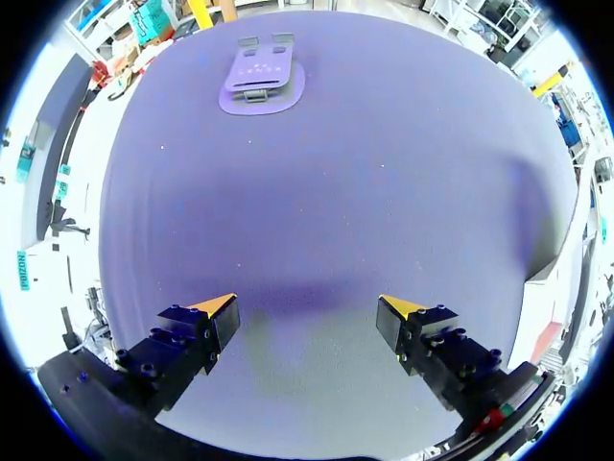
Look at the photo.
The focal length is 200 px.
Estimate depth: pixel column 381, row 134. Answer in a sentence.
In this image, the depth of pixel column 381, row 134 is roughly 15.4 cm.

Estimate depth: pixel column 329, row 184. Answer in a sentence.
In this image, the depth of pixel column 329, row 184 is roughly 14.8 cm.

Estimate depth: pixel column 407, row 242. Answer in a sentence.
In this image, the depth of pixel column 407, row 242 is roughly 14.4 cm.

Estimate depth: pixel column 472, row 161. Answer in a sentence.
In this image, the depth of pixel column 472, row 161 is roughly 15.3 cm.

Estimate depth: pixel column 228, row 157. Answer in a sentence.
In this image, the depth of pixel column 228, row 157 is roughly 15.0 cm.

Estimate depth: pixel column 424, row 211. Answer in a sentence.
In this image, the depth of pixel column 424, row 211 is roughly 14.7 cm.

